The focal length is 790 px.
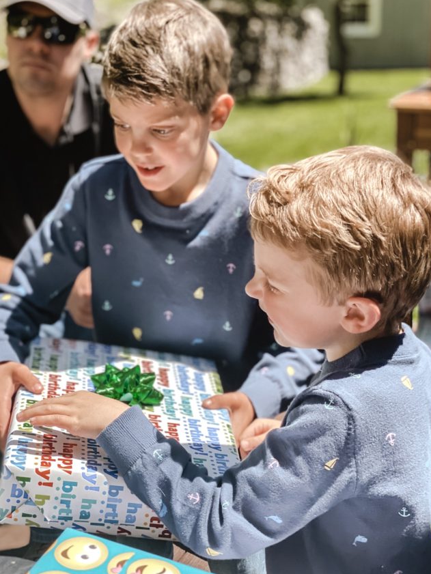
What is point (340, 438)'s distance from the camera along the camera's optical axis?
3.48 ft

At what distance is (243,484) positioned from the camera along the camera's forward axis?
1.10 metres

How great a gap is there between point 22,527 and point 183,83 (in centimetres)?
165

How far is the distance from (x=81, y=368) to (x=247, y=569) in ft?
1.63

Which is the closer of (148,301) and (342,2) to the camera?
(148,301)

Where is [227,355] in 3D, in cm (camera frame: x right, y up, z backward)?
(3, -15, -173)

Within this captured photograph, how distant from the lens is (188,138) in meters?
1.58

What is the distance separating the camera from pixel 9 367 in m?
1.49

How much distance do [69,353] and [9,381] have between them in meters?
0.15

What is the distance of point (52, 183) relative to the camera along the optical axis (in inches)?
103

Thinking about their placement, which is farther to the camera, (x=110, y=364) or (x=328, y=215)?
(x=110, y=364)

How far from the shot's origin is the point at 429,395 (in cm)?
120

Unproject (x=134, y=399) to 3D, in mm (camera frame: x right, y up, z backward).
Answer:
(-140, -194, -1360)

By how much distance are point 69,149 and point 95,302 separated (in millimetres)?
992

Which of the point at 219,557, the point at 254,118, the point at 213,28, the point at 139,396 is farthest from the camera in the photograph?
the point at 254,118

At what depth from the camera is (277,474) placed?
3.49ft

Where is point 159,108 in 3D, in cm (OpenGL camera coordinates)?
(-11, 34, -151)

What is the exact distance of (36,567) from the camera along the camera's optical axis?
0.98 meters

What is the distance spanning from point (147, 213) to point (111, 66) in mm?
325

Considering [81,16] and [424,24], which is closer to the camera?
[81,16]

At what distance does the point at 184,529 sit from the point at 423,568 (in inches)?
15.3

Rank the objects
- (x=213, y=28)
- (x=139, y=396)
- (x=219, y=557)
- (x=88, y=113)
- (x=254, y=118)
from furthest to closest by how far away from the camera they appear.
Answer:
(x=254, y=118) → (x=88, y=113) → (x=213, y=28) → (x=139, y=396) → (x=219, y=557)

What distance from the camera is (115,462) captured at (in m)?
1.15
